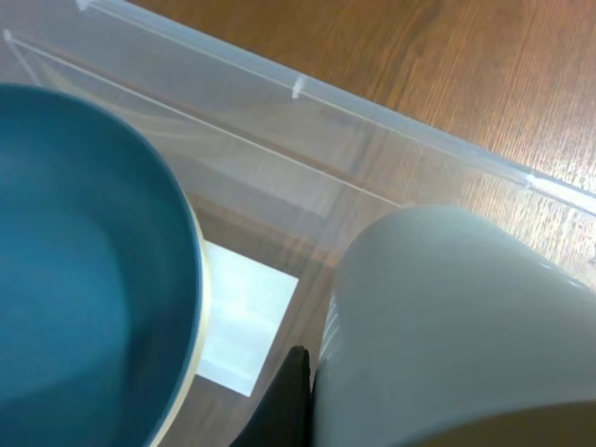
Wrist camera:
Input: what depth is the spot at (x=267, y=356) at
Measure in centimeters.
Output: 23.0 centimeters
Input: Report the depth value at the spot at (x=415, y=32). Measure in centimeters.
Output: 30.8 centimeters
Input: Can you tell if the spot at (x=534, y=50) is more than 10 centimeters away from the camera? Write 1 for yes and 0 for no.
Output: 1
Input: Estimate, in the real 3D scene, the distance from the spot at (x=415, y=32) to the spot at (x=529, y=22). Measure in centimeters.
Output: 9.8 centimeters
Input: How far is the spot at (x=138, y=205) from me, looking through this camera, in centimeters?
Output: 20.7 centimeters
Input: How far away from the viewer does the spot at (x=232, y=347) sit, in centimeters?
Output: 23.1 centimeters
